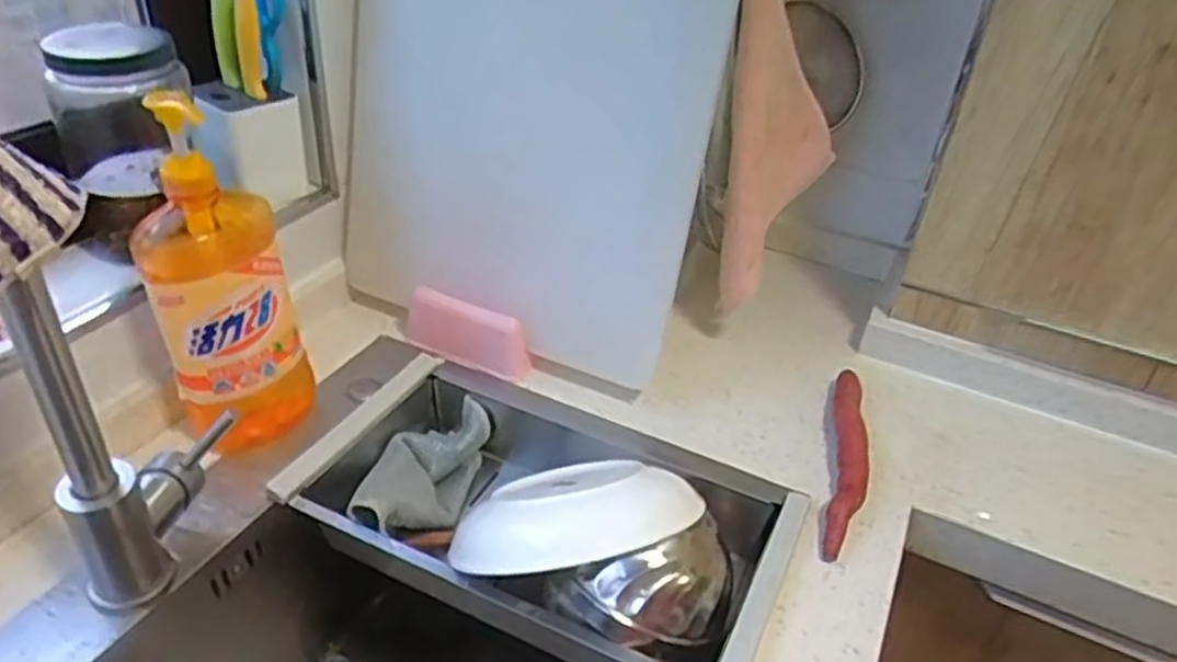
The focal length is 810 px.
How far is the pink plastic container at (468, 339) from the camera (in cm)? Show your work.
Edge pixels: (408, 313), (530, 355)
Physical size ≈ 12.5 cm
Size in the image = √((530 - 408)² + (355 - 313)²) = 129 px
Depth = focal length · physical size / size in the image = 810 · 12.5 / 129 = 78.5 cm
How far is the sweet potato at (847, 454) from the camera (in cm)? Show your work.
Edge pixels: (848, 369), (836, 559)
Physical size ≈ 16.8 cm
Size in the image = √((848 - 836)² + (559 - 369)²) = 190 px
Depth = focal length · physical size / size in the image = 810 · 16.8 / 190 = 71.6 cm
